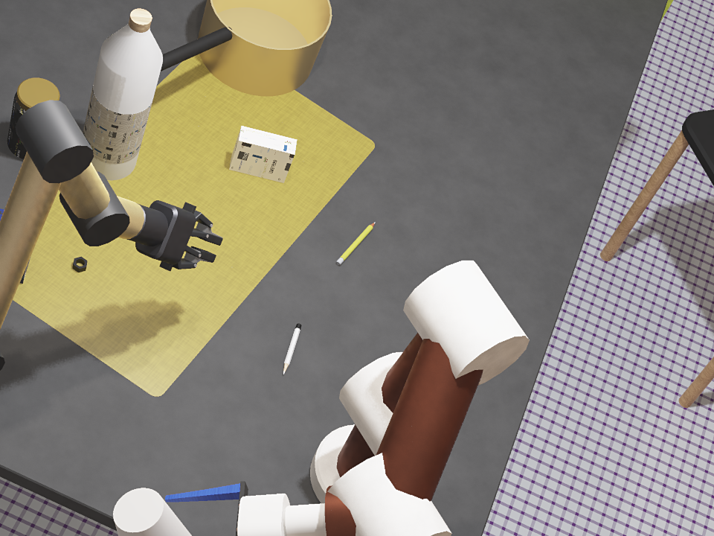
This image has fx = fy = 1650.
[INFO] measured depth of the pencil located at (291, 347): 239 centimeters
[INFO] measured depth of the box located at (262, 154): 252 centimeters
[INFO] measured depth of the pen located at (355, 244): 253 centimeters
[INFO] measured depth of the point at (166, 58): 247 centimeters
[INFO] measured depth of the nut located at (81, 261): 238 centimeters
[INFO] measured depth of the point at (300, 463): 229 centimeters
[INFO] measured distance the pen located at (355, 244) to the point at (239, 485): 58 centimeters
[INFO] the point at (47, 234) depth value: 240 centimeters
